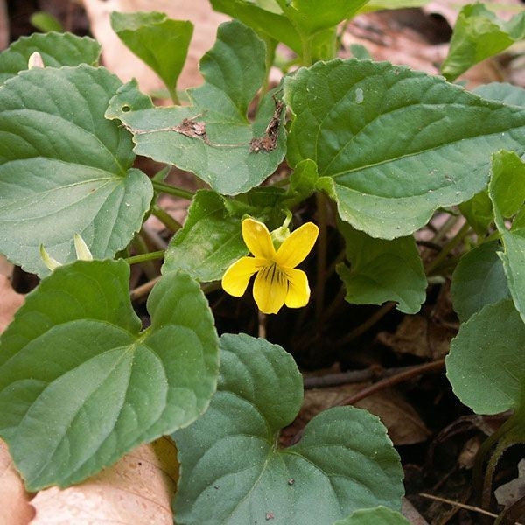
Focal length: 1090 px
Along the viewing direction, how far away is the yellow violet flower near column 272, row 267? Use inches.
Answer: ~9.8in.
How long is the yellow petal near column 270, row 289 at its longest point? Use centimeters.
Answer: ~1.1cm.
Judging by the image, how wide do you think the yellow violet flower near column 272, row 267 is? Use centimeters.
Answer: ~2.1cm.
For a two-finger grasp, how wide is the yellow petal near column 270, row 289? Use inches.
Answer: ~0.3in.
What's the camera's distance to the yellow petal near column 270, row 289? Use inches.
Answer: ~9.9in.
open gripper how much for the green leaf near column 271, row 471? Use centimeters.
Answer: ~5.0cm.
